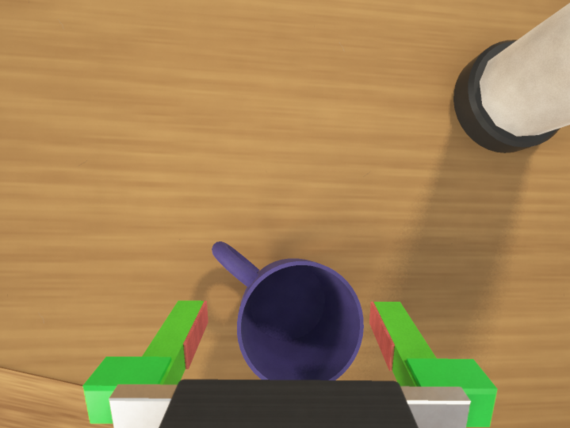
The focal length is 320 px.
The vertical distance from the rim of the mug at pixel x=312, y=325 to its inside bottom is 6.8 cm.
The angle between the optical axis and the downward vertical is 7 degrees.
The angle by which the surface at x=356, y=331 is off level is 88 degrees.
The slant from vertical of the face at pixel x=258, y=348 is 4 degrees.
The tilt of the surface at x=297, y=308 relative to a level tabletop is 0 degrees.
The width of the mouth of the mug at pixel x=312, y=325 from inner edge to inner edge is 6.8 cm.
